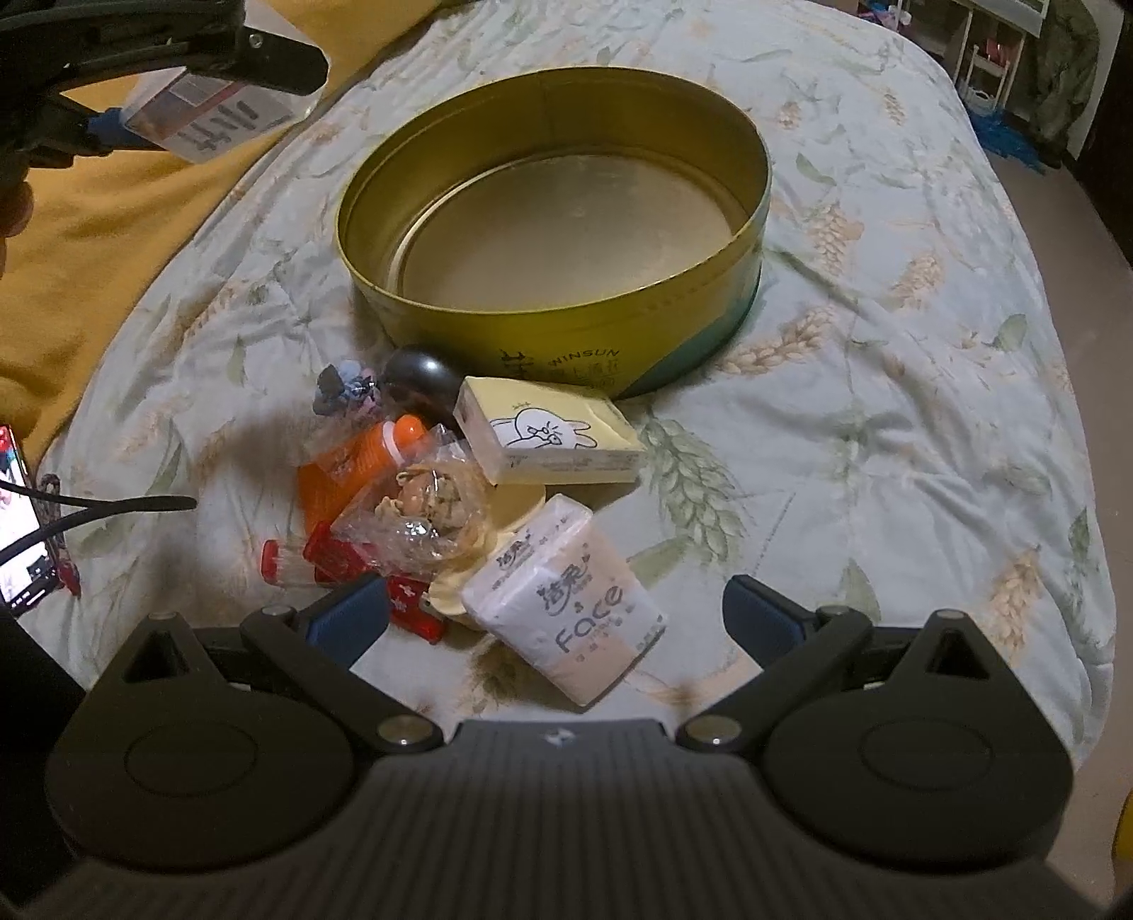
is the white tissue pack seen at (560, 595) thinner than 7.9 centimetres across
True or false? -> true
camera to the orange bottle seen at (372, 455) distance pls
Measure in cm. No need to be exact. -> 26 centimetres
